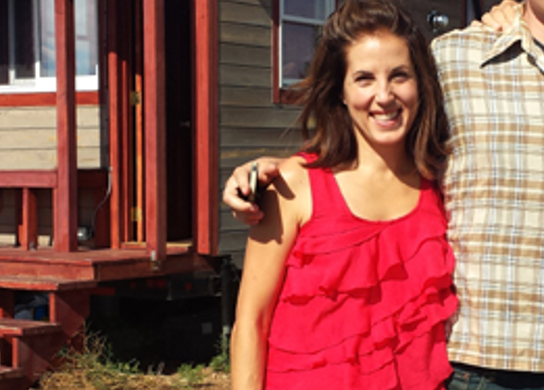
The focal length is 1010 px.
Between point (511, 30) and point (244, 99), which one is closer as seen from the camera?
point (511, 30)

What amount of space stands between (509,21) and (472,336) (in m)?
0.83

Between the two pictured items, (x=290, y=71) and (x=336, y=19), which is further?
(x=290, y=71)

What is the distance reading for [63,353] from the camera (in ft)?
23.8

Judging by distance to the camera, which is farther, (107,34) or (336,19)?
(107,34)

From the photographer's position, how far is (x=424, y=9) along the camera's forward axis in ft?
32.3

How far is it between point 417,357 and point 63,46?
558 cm

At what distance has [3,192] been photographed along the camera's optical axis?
28.7 feet

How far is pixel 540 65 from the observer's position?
7.84 ft

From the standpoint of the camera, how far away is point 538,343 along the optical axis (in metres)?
2.28

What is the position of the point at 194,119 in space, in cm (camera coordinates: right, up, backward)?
(-60, 60, -799)

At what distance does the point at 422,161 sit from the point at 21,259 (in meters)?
5.37

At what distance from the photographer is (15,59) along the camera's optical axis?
8.63 metres

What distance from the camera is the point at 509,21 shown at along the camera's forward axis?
2.57m

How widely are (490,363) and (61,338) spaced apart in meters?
5.23

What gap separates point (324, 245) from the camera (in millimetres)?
2277

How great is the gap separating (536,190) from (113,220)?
6.12 m

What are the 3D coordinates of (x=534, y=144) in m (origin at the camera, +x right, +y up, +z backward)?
(0.62, 0.12, -2.34)

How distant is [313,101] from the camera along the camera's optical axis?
244 centimetres

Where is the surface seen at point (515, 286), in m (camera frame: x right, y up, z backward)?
(0.57, -0.21, -2.32)

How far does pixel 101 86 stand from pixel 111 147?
51cm
